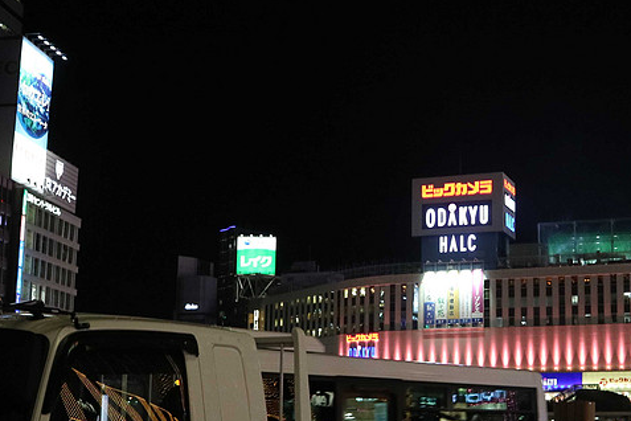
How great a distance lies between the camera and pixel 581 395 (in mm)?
64005

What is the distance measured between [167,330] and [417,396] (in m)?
11.9

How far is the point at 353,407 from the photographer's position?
1545 centimetres

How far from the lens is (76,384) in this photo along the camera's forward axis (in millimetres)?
4802

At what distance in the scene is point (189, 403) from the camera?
5.27 meters

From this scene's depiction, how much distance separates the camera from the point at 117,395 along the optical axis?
16.3 ft

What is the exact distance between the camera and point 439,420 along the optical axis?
17031 mm

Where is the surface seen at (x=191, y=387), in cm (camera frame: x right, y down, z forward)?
(-68, 99, 532)

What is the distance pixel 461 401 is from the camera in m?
17.6

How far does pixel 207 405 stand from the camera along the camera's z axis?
17.6ft

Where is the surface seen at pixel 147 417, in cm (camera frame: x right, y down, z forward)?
(-87, 110, 507)

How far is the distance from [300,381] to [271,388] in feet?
29.5

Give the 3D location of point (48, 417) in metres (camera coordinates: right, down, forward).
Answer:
(-1.24, 0.98, 4.57)

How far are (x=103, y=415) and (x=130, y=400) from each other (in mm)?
192

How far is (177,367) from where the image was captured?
210 inches

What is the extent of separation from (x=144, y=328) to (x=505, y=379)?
48.6ft
